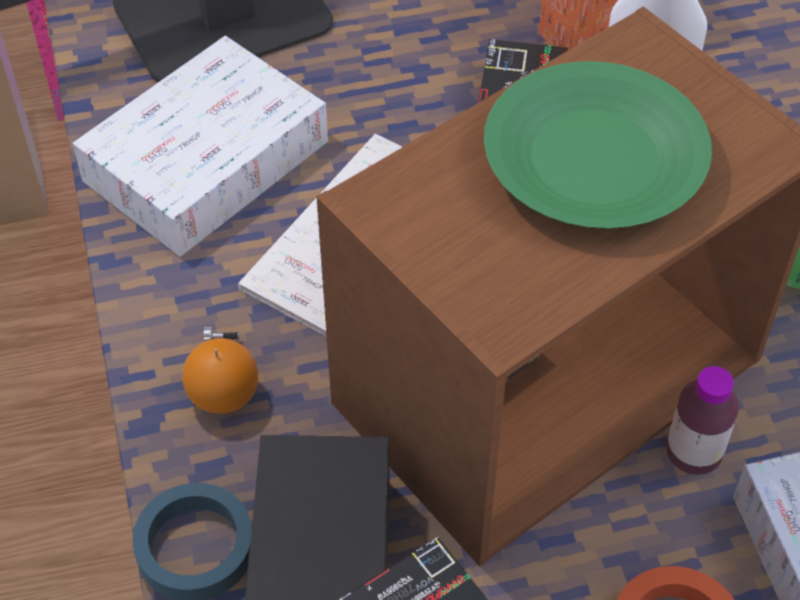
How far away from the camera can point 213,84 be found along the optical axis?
1.522 metres

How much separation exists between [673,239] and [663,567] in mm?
302

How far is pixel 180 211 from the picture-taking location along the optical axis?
1.417 m

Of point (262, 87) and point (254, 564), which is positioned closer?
point (254, 564)

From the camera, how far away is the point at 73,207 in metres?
2.640

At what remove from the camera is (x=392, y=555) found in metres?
1.259

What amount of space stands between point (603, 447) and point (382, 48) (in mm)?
568

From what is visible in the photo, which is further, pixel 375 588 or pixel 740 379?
pixel 740 379

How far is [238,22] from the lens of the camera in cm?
165.1

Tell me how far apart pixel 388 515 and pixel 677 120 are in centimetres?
42.1

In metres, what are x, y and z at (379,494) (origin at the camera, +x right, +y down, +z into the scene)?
(-0.017, 0.161, 1.205)

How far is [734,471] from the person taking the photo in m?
1.308

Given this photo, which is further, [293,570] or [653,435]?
[653,435]

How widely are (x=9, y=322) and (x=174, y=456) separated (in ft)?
4.128

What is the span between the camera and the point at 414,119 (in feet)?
5.160

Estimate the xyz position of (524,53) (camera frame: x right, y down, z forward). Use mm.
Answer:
(135, -268, 1579)

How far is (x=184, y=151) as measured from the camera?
1464mm

